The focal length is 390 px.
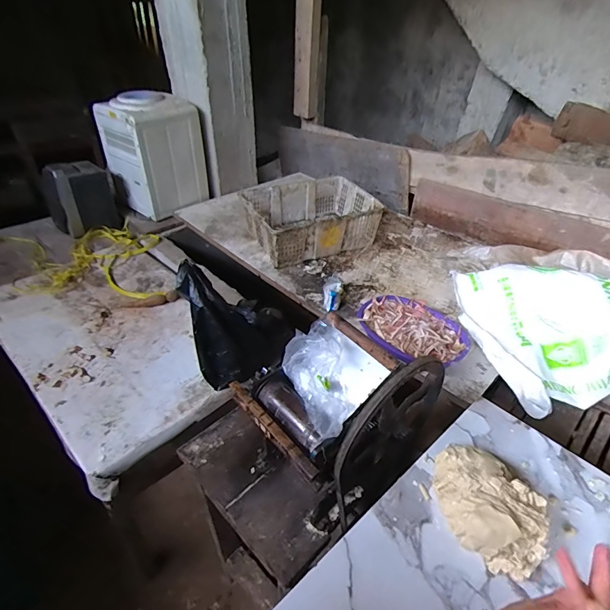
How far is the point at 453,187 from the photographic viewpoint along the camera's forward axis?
62.45 inches

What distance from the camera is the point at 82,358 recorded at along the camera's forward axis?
41.74 inches

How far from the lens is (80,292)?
1.333 meters

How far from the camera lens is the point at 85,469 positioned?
83.8 centimetres

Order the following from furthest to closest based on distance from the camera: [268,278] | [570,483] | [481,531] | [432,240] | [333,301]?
[432,240] > [268,278] > [333,301] > [570,483] > [481,531]

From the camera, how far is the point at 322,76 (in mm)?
1851

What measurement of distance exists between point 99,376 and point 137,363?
0.097 meters

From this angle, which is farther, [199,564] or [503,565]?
[199,564]

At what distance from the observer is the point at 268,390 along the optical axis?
0.690 m

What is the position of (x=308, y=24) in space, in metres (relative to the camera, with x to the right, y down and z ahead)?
(0.017, -1.218, 1.696)

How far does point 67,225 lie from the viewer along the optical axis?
1.501 metres

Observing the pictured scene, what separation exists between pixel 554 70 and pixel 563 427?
1936mm

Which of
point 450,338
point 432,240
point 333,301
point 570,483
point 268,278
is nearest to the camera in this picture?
point 570,483

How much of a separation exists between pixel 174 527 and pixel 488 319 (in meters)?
1.172

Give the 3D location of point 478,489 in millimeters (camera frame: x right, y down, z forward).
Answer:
(227, 241, 510)

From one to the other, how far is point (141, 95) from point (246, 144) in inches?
18.22

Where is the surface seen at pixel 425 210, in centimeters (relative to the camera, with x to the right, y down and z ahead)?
(52.2, -40.8, 169.0)

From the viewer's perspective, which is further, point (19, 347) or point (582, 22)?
point (582, 22)

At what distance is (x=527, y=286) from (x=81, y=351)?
1.235 meters

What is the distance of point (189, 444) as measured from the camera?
86.1 cm

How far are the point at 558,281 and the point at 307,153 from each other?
53.31 inches

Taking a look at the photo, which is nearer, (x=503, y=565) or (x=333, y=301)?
(x=503, y=565)

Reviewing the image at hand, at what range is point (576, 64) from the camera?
1.977m
